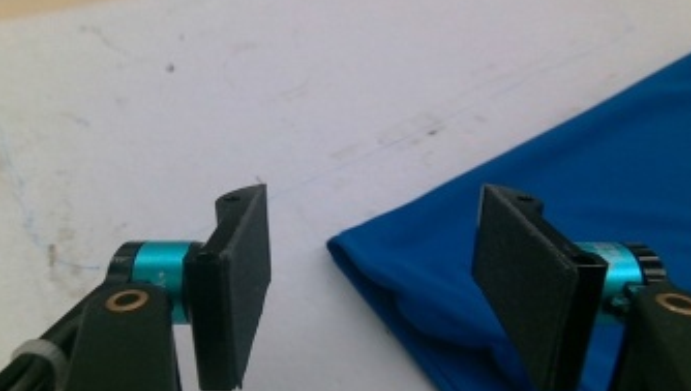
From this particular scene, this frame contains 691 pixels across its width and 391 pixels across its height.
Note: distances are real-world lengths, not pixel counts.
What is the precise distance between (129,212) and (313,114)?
0.104m

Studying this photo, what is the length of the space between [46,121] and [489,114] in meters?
0.230

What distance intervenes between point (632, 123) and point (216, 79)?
23.2 cm

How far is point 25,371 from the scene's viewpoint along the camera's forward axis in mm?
61

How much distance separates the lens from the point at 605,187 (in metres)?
0.217

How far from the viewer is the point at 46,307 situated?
0.154 metres

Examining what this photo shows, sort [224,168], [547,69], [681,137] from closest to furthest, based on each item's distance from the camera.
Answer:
[224,168] < [681,137] < [547,69]

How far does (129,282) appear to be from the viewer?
7.7 cm

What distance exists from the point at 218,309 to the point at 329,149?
0.505 feet

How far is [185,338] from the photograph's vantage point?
0.487ft

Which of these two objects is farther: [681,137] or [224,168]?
[681,137]

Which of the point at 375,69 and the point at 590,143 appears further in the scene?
the point at 375,69

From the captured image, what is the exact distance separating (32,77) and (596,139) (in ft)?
0.994

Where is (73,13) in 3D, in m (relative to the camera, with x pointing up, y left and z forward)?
(0.116, 0.173, 0.284)

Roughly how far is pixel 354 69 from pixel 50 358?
0.771ft

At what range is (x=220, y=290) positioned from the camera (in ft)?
0.246

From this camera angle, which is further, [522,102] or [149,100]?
[522,102]

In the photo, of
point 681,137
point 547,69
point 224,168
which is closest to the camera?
point 224,168

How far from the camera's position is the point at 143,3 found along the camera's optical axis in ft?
0.984

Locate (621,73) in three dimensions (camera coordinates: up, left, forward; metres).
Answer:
(0.079, -0.180, 0.300)

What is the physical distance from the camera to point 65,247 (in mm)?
171

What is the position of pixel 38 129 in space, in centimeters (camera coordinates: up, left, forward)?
(3.2, 14.8, 21.2)

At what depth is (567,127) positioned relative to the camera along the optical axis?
24.6 centimetres
